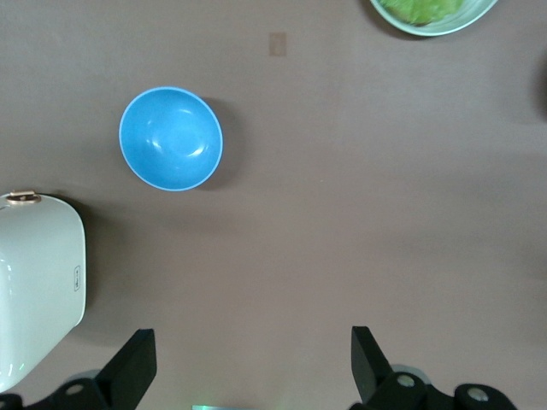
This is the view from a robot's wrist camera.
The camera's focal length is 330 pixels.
Of the pair point [84, 73] and point [226, 320], the one farther out is point [226, 320].
The Euclidean distance from point [136, 26] to point [226, 320] measures 47 cm.
Depth comparison of point [180, 241] and point [162, 39]: the farther is point [180, 241].
By my estimate, point [136, 26] is 44 cm from the camera.
